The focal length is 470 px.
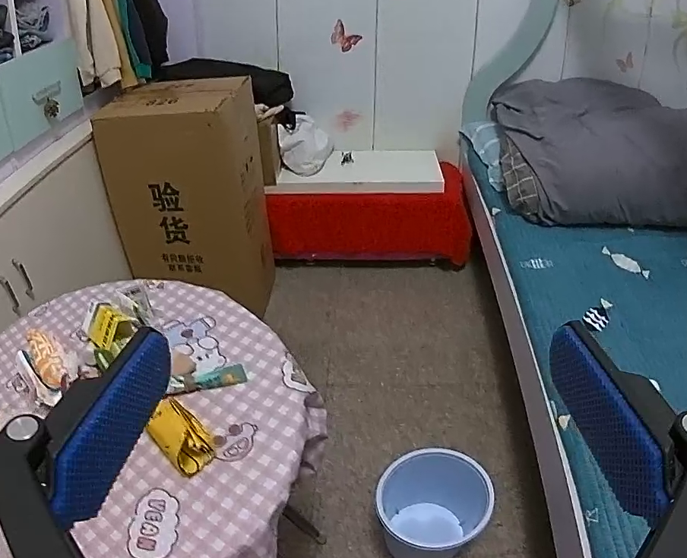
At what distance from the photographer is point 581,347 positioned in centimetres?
9.8

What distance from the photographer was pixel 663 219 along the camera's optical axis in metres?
1.26

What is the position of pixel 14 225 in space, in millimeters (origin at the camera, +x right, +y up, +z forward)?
(-816, 94, 952)

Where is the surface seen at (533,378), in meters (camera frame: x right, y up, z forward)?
(0.431, -0.243, 1.009)

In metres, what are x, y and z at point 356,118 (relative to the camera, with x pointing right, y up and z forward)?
(0.054, 0.668, 1.880)

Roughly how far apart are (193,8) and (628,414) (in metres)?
1.95

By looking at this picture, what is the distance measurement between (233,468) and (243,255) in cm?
102.9

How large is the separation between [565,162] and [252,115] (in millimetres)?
1009

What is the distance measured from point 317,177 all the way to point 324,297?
1.529ft

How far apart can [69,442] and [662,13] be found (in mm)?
2262

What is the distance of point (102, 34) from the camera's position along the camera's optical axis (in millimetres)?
1204

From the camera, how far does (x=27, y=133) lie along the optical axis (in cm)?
105.7

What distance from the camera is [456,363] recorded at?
152.7cm

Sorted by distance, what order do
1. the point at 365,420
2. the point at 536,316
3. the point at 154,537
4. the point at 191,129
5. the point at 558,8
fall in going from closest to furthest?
the point at 154,537 → the point at 536,316 → the point at 191,129 → the point at 365,420 → the point at 558,8

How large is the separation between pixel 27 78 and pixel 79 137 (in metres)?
0.26

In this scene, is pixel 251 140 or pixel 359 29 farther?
pixel 359 29

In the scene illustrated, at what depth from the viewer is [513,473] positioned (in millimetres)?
1176

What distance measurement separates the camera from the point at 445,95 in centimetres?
178.7

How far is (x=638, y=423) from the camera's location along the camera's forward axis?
0.07m

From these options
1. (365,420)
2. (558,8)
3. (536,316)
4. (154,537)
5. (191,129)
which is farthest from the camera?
(558,8)

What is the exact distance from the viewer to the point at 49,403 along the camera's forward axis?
554mm

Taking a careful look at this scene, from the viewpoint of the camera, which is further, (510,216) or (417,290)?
(417,290)

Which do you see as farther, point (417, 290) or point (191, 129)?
point (417, 290)
